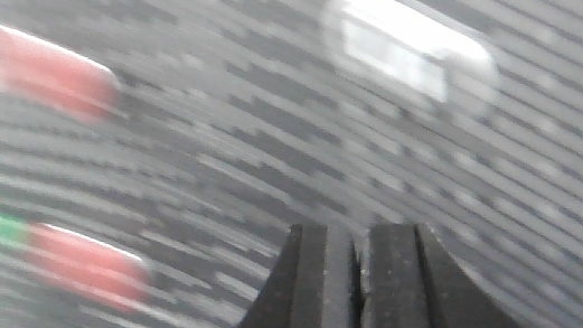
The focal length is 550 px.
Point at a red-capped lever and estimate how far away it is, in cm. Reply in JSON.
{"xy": [43, 72], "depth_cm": 28.2}
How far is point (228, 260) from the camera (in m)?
0.317
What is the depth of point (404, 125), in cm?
24.1
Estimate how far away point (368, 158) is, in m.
0.262
